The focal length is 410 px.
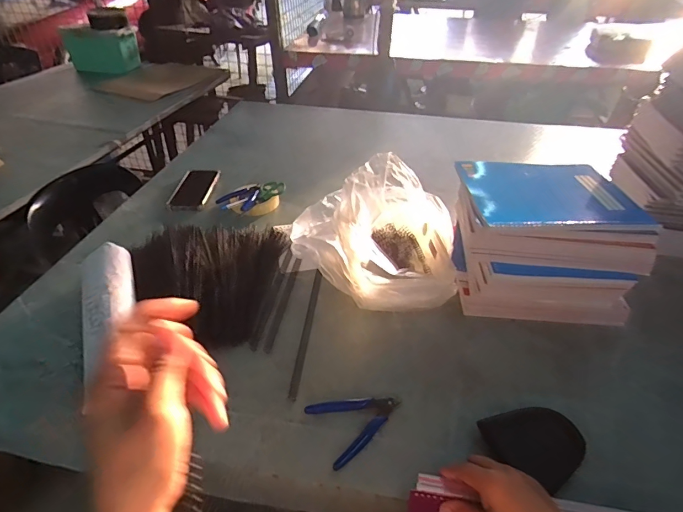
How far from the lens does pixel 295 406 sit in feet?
1.771

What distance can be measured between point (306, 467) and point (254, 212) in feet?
1.797

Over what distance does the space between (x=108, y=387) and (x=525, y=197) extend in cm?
66.6

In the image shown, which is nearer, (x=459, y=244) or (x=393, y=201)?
(x=459, y=244)

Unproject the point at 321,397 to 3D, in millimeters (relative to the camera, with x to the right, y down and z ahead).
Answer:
(-27, 192, 552)

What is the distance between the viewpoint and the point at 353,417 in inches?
20.61

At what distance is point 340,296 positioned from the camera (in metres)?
0.674

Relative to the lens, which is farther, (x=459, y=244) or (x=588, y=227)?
(x=459, y=244)

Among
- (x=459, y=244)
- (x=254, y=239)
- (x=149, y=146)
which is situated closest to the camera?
(x=459, y=244)

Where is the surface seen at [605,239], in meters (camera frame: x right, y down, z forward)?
(0.375, -0.024, 0.576)

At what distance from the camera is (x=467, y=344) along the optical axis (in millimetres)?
633

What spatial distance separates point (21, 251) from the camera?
1.645 metres

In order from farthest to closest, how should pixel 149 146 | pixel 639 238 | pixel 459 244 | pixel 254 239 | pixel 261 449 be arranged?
pixel 149 146 → pixel 254 239 → pixel 459 244 → pixel 639 238 → pixel 261 449

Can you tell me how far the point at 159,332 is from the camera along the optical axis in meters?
0.244

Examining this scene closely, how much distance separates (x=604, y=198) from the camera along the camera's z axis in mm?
633

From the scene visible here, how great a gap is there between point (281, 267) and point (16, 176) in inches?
42.55

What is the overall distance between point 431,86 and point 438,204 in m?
2.113

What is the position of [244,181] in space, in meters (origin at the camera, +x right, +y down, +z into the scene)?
(-0.246, -0.190, 1.028)

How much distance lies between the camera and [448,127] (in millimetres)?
1202

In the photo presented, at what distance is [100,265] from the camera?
25.88 inches

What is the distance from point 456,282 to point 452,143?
0.616m

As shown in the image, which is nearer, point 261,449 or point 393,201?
point 261,449

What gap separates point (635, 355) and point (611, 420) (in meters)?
0.133
